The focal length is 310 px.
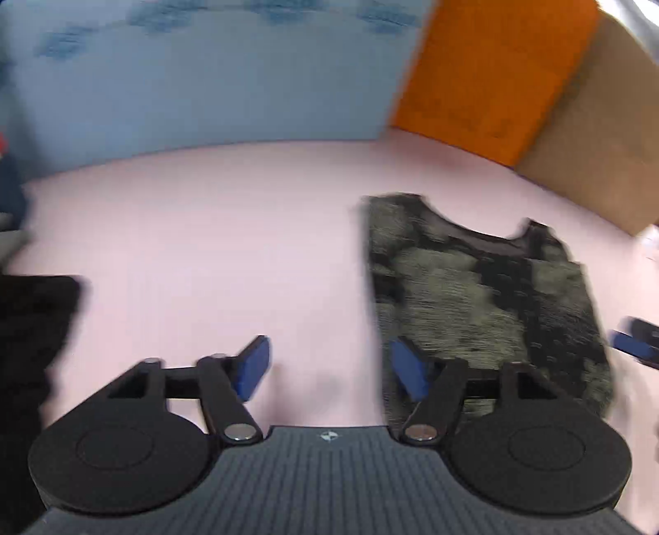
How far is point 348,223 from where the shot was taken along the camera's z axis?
0.255 metres

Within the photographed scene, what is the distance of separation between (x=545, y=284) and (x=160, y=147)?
1.357ft

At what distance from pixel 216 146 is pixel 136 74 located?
0.117 meters

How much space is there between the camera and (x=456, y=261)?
10.19 inches

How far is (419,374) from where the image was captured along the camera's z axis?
4.08 inches

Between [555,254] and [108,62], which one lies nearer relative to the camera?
[108,62]

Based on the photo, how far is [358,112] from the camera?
0.275 meters

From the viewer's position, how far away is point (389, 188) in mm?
288

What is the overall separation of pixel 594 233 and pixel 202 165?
1.853ft

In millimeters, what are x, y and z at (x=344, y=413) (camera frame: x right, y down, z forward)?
(8, 86, 177)

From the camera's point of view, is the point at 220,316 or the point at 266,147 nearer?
the point at 220,316

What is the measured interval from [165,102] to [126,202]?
9.3 centimetres

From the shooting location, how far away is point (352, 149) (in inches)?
12.16

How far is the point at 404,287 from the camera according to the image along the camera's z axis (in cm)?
23.4

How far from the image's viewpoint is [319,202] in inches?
10.29

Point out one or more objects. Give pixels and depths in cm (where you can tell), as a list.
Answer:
- brown cardboard box (597, 136)
- garment (486, 305): 24.1 cm
- light blue box (198, 82): 19.8 cm
- orange box (490, 78): 24.8 cm
- pale pink table (206, 247): 21.6 cm

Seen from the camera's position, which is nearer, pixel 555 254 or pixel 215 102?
pixel 215 102

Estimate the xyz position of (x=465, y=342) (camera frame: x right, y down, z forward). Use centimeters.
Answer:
(10.2, 5.2, 21.7)
